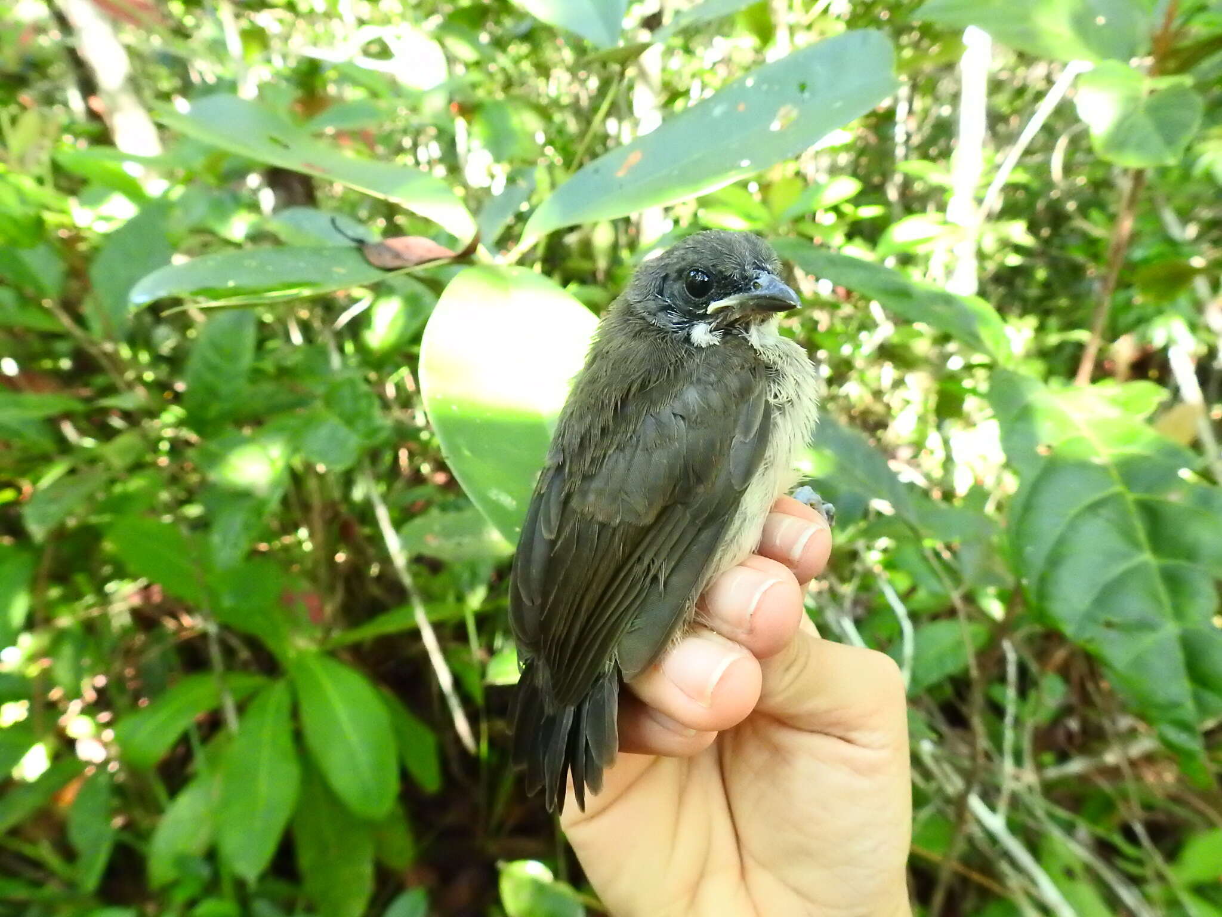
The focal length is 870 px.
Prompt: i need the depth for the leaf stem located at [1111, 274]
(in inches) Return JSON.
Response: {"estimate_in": 12.1}

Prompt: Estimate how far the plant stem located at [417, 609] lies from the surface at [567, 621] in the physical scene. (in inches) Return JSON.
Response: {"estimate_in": 5.9}

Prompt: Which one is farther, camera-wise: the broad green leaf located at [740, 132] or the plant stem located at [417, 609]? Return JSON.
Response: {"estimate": "plant stem"}

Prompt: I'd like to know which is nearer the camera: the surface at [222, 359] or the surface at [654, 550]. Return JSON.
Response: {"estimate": "surface at [654, 550]"}

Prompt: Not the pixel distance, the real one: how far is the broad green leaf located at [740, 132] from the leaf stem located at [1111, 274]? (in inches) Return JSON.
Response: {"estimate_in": 6.1}

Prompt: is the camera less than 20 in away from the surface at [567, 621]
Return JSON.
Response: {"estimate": true}

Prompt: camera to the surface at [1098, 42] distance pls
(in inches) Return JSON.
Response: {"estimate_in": 10.3}

